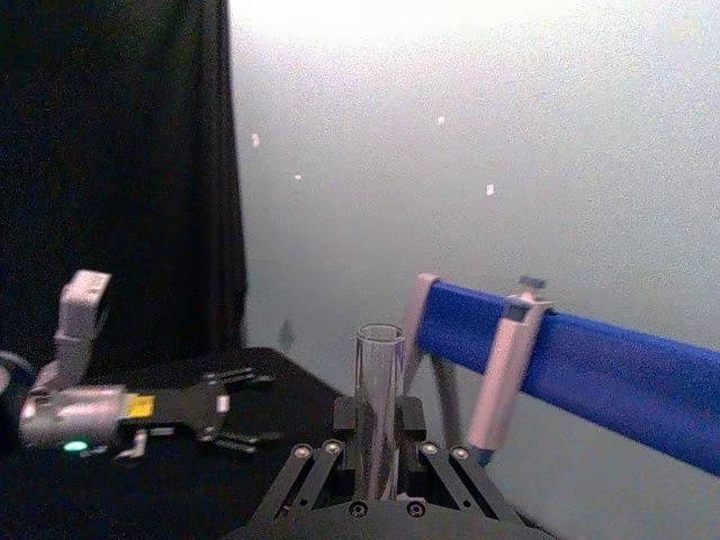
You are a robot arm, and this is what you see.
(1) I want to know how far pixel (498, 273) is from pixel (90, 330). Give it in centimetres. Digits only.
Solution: 40.6
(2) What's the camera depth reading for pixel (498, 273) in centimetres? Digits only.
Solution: 50.3
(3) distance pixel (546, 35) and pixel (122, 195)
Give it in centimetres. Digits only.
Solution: 83.4
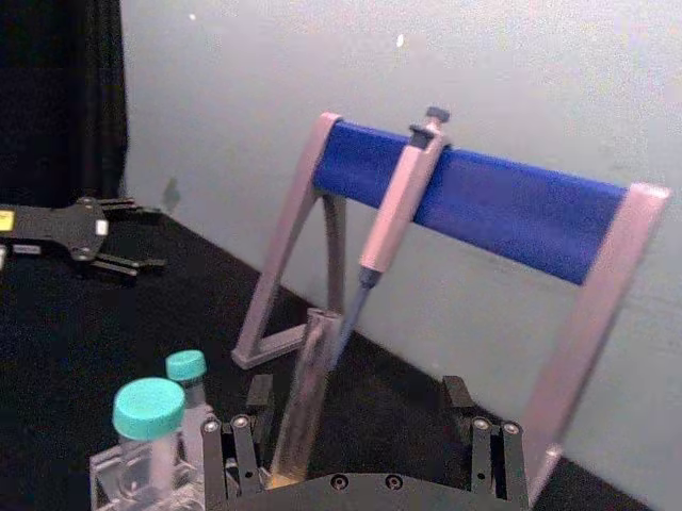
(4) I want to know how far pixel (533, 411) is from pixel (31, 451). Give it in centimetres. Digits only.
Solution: 36.7
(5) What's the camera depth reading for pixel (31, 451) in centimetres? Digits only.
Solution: 31.4
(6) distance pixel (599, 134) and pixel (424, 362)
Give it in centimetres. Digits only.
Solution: 30.5
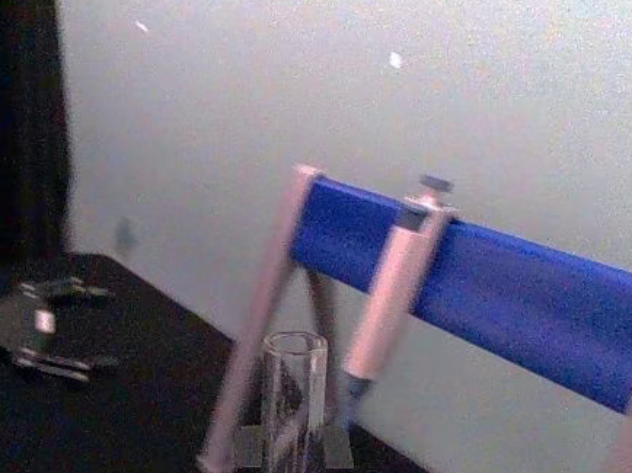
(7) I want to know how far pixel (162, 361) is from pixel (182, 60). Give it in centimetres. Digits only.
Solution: 38.0
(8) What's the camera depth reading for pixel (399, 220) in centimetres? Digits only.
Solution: 36.2
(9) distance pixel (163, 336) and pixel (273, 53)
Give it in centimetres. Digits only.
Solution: 36.9
